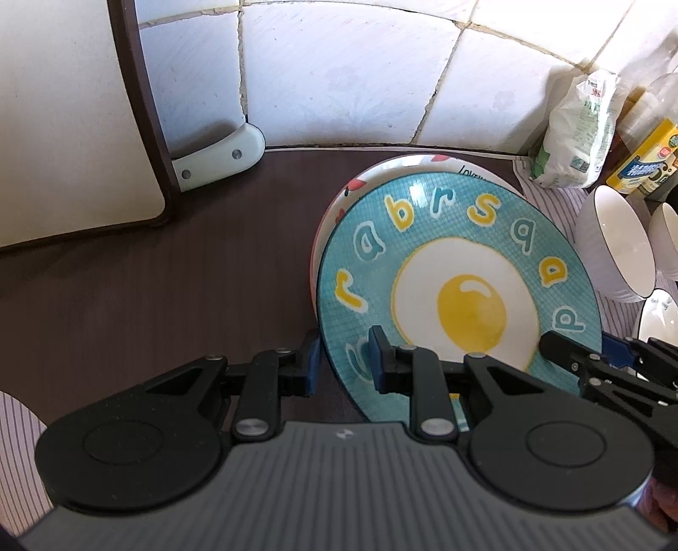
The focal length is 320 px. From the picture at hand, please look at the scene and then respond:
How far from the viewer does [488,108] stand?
0.244 metres

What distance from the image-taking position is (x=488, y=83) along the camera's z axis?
0.216m

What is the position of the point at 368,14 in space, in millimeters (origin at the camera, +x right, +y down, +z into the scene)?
(17, -158, 155)

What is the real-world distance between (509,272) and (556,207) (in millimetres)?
147

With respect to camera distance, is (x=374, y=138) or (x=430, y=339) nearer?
(x=430, y=339)

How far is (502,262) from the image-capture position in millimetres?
205

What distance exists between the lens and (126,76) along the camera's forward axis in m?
0.110

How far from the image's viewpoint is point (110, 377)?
15.9cm

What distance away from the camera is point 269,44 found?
0.542 feet

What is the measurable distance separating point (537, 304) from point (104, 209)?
31.3 cm

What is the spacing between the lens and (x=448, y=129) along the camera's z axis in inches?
10.54

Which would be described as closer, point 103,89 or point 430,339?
point 103,89

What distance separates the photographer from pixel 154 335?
176 mm

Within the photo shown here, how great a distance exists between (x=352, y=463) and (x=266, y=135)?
0.246 meters

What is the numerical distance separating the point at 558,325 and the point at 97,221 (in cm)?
33.8

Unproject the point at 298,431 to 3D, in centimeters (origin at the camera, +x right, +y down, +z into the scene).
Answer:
(-0.9, 3.6, 6.0)

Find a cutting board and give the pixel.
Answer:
(64, 119)

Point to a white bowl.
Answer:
(615,246)

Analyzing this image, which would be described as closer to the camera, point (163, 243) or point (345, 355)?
point (345, 355)
